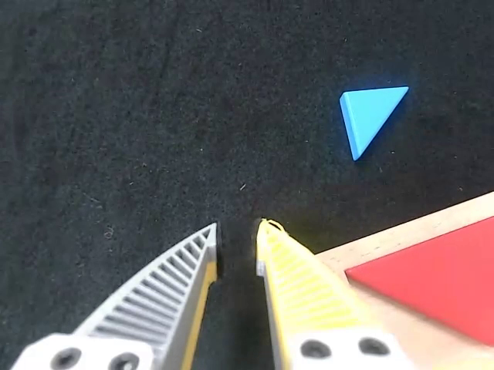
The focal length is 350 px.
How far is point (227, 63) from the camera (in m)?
0.184
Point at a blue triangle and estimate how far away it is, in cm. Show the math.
Location: (370, 116)
Opposite edges: (341, 95), (383, 125)
Span in pixels = √((383 − 341)² + (125 − 95)²) = 52 px
True span ≈ 2.5 cm
Depth = focal length × true span / span in pixels = 350 × 2.5 / 52 = 16.8 cm
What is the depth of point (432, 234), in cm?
15.5
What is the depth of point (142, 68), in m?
0.182
